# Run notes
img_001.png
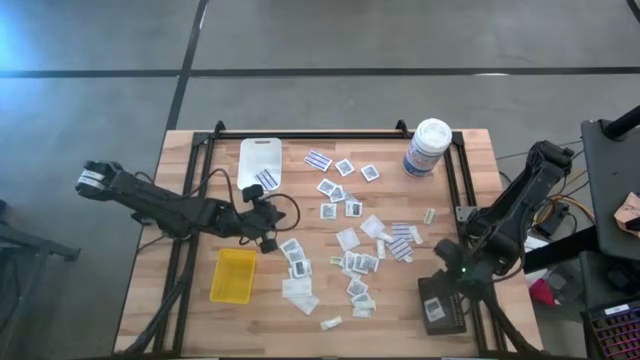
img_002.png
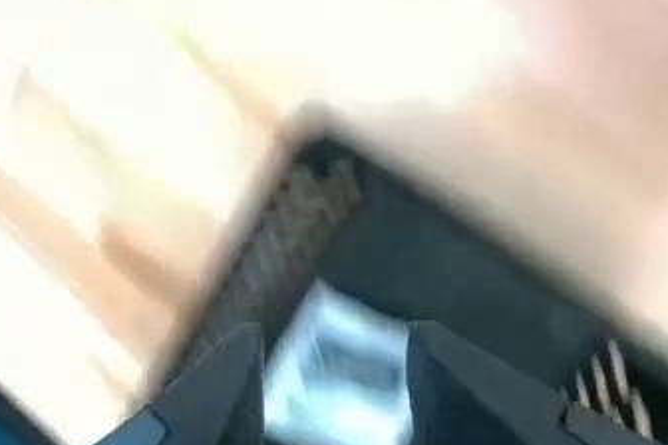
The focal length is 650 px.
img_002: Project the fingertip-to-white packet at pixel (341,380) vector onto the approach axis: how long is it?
9.5 centimeters.
